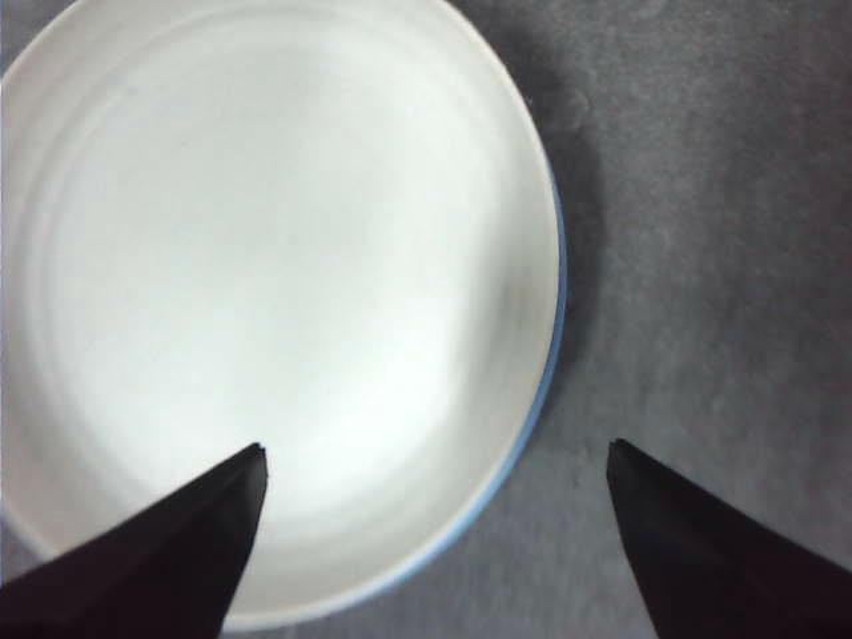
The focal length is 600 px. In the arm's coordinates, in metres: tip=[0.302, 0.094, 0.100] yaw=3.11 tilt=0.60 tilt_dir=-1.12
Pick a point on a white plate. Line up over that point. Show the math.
White plate: at (282, 233)
Spot straight below the gripper: (488, 449)
Offset right in the picture ~ -0.078 m
Offset up in the picture ~ 0.072 m
Picture right, in the arm's axes = (cos(yaw), sin(yaw)) = (cos(3.11), sin(3.11)) = (-1.000, 0.032)
Picture up, in the arm's axes = (-sin(yaw), cos(yaw)) = (-0.032, -1.000)
Move = offset right * picture right + offset up * picture up = -0.078 * (-1.000, 0.032) + 0.072 * (-0.032, -1.000) = (0.076, -0.074) m
New position = tip + move = (0.302, 0.094) + (0.076, -0.074) = (0.378, 0.020) m
Length of the move = sqrt(0.076**2 + (-0.074)**2) = 0.106 m
Lined up before moving (within 0.02 m)? 0.106 >= 0.02, so no
